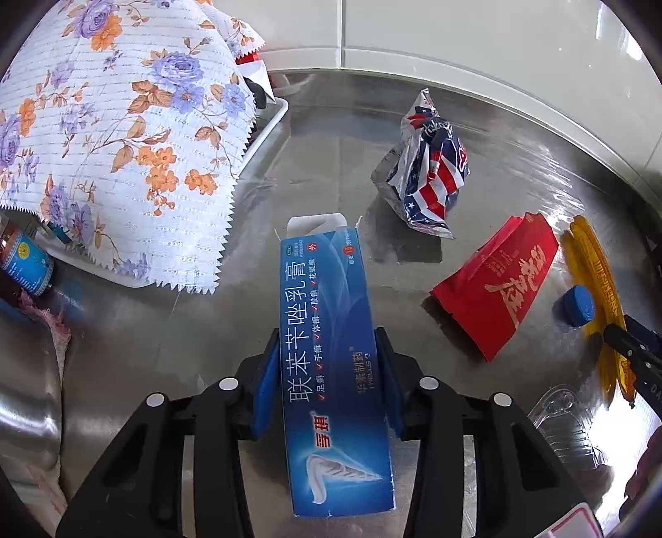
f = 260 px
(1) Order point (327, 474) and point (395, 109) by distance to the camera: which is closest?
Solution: Point (327, 474) is in front.
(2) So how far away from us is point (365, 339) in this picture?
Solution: 10.0 centimetres, roughly.
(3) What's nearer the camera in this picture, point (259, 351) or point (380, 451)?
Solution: Point (380, 451) is closest.
